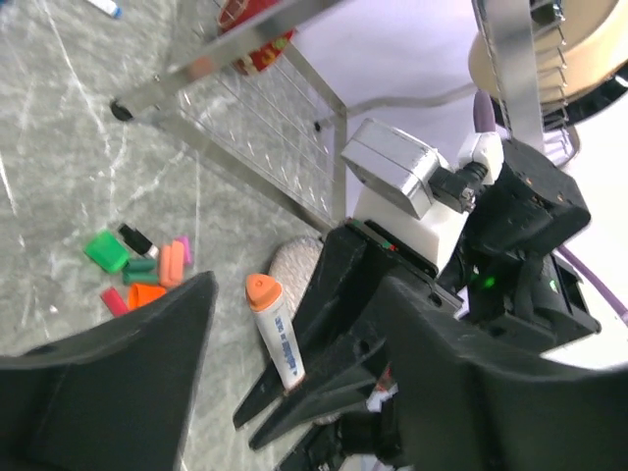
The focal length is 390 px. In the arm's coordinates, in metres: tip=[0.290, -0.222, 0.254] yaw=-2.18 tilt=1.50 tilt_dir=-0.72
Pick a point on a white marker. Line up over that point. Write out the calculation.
White marker: at (265, 293)
Going straight down, the gripper lands at: (3, 361)
Gap right in the image: about -0.013 m (measured in the arm's xy plane; from this camera angle, the point appears right of the landing spot)
Gap up in the image: about -0.008 m (measured in the arm's xy plane; from this camera angle, the point appears above the landing spot)
Image right, in the arm's axes = (cos(yaw), sin(yaw)) = (cos(-2.18), sin(-2.18)) = (-0.572, -0.820)
Image up, in the arm's axes = (-sin(yaw), cos(yaw)) = (0.820, -0.572)
Move = gap right * image right + gap up * image up = -0.013 * (-0.572, -0.820) + (-0.008) * (0.820, -0.572) = (0.001, 0.015) m
Goal = tip + move = (0.290, -0.222) + (0.001, 0.015) = (0.291, -0.207) m
Length of the move = sqrt(0.001^2 + 0.015^2) = 0.015 m
Already lined up (within 0.02 m)? 0.015 < 0.02, so yes
